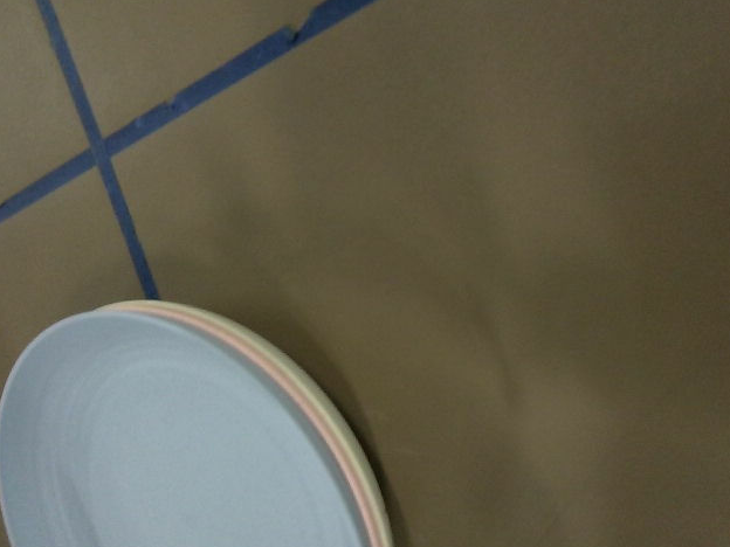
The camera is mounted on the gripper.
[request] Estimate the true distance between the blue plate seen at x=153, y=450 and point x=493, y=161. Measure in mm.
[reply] Taking depth into account, the blue plate seen at x=153, y=450 and point x=493, y=161 are 226 mm apart.
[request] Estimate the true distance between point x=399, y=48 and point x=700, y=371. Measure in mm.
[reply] Taking depth into account, point x=399, y=48 and point x=700, y=371 are 160 mm apart.
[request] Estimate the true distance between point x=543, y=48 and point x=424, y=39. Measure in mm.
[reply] Taking depth into account, point x=543, y=48 and point x=424, y=39 are 44 mm apart.
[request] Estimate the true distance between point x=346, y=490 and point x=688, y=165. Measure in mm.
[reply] Taking depth into account, point x=346, y=490 and point x=688, y=165 are 172 mm apart.
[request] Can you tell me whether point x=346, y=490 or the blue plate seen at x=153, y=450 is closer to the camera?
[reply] Comparing point x=346, y=490 and the blue plate seen at x=153, y=450, the smaller distance from the camera belongs to point x=346, y=490.
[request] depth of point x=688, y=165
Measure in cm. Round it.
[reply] Relative to the camera, point x=688, y=165 sits at a depth of 18 cm.
